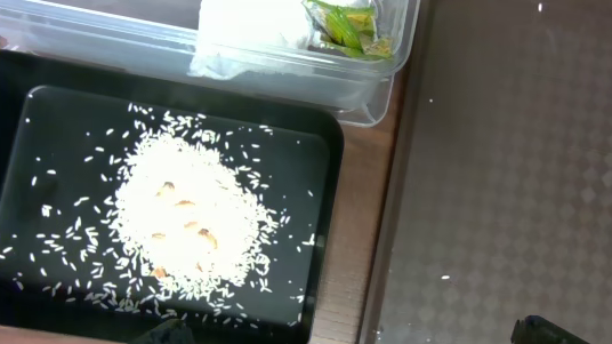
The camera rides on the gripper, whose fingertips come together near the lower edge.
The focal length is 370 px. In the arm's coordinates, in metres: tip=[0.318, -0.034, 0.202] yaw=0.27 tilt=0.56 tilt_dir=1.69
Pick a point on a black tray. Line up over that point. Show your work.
Black tray: at (11, 136)
Where the gripper would land: (325, 272)
Offset right in the image: about -0.253 m
Offset up in the image: about 0.106 m
Image right, in the arm's axes = (cos(yaw), sin(yaw)) = (cos(0.27), sin(0.27)) = (0.964, 0.267)
Image up, in the arm's axes = (-sin(yaw), cos(yaw)) = (-0.267, 0.964)
Move = offset right * image right + offset up * image up = -0.253 * (0.964, 0.267) + 0.106 * (-0.267, 0.964) = (-0.272, 0.035) m
New position = tip + move = (0.318, -0.034) + (-0.272, 0.035) = (0.046, 0.001) m
Distance to move = sqrt((-0.272)^2 + 0.035^2) = 0.274 m
Lined up already (within 0.02 m)? 0.274 >= 0.02, so no
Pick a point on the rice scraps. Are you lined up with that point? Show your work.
Rice scraps: at (188, 216)
Where the gripper would land: (325, 272)
Offset right in the image: about -0.111 m
Offset up in the image: about 0.044 m
Image right, in the arm's axes = (cos(yaw), sin(yaw)) = (cos(0.27), sin(0.27)) = (0.964, 0.267)
Image up, in the arm's axes = (-sin(yaw), cos(yaw)) = (-0.267, 0.964)
Move = offset right * image right + offset up * image up = -0.111 * (0.964, 0.267) + 0.044 * (-0.267, 0.964) = (-0.119, 0.013) m
New position = tip + move = (0.318, -0.034) + (-0.119, 0.013) = (0.199, -0.021) m
Distance to move = sqrt((-0.119)^2 + 0.013^2) = 0.120 m
Lined up (within 0.02 m)? 0.120 >= 0.02, so no
